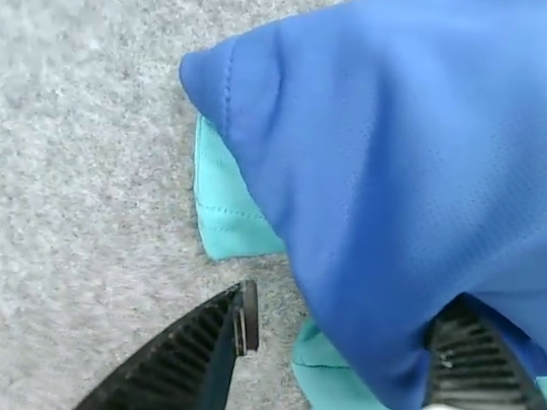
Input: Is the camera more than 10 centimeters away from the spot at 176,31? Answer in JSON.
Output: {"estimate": true}
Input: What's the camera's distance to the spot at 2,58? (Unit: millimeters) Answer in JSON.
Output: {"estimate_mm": 166}
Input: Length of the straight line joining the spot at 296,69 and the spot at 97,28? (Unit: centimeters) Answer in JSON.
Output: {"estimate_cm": 8.8}
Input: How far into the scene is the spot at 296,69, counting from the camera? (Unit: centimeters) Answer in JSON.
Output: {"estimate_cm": 11.8}
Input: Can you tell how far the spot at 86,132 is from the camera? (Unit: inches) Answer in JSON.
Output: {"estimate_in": 6.8}
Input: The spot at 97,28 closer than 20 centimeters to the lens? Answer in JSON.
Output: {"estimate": true}
